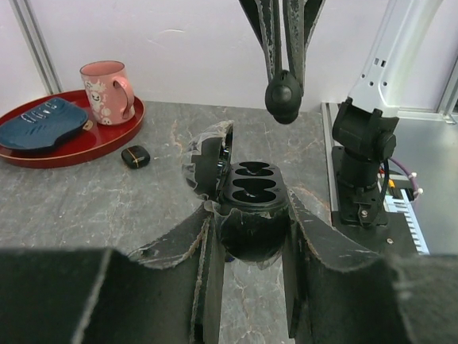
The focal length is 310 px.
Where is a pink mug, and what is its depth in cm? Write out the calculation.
Pixel: (108, 89)
Edge pixels: (99, 61), (119, 123)
Size in pixels = √((119 − 99)² + (123 − 61)²) = 65 px
Physical size ≈ 13.6 cm
Depth = focal length × physical size / size in pixels = 310 × 13.6 / 65 = 64.9 cm
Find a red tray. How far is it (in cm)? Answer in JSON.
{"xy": [94, 143], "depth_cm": 62.2}
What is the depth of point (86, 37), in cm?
76.2
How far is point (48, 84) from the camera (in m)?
0.833
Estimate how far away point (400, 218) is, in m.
0.473
